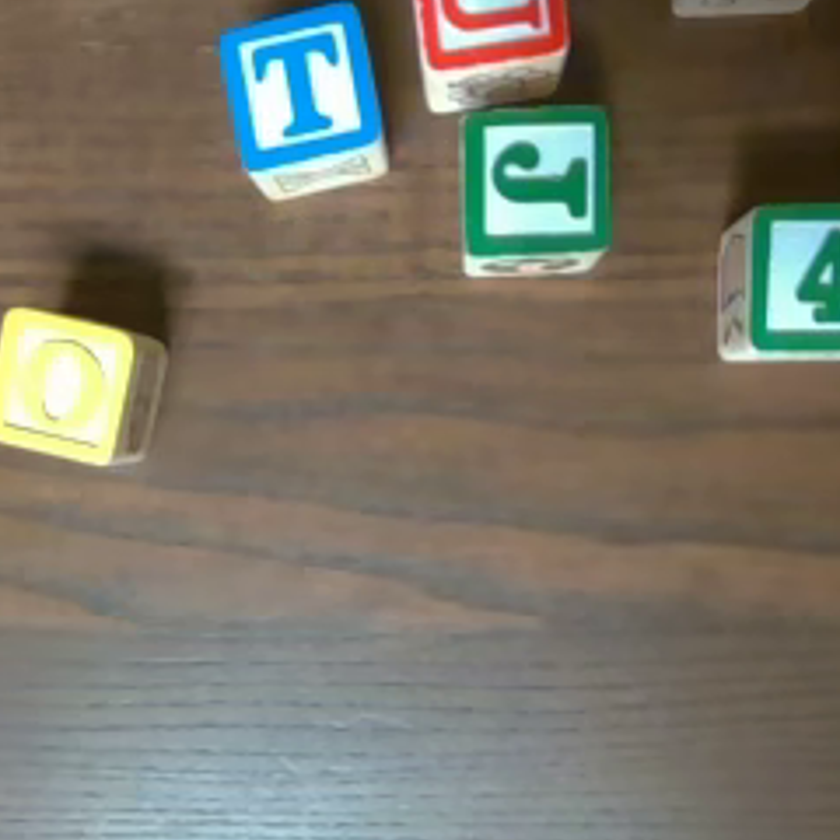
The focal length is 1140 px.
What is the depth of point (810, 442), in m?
0.27
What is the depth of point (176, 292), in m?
0.28
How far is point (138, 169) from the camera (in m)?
0.27
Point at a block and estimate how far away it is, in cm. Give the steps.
Position in the image: (295, 61)
Edges: (235, 116), (376, 88)
Size in the image = √((376 - 235)² + (116 - 88)²) = 144 px
Real size ≈ 3.0 cm
Distance = focal length · real size / size in the image = 1140 · 3.0 / 144 = 23.8 cm
